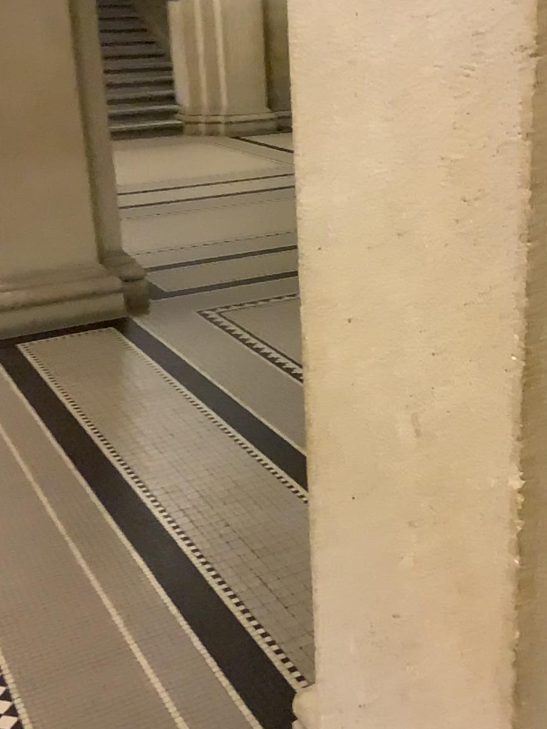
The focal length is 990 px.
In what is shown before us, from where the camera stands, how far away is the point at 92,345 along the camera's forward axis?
4754 mm

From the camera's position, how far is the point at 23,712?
7.76ft

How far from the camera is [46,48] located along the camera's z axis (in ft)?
15.6

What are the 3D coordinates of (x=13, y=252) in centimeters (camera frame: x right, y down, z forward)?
(-130, -56, 504)

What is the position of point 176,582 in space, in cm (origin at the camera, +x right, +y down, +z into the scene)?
(-27, 61, 284)

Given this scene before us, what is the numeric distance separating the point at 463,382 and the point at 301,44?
0.57 meters

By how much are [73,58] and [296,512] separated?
2754 millimetres

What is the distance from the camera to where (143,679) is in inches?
96.4

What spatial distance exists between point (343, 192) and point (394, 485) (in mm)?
397

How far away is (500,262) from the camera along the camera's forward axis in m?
1.02

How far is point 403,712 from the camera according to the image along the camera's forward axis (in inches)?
56.6

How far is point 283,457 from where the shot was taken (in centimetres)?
360

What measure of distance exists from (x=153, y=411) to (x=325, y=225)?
273cm

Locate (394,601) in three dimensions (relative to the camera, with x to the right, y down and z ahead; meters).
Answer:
(0.17, 0.33, 1.39)

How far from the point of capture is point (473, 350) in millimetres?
1102

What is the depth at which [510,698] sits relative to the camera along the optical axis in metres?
1.20
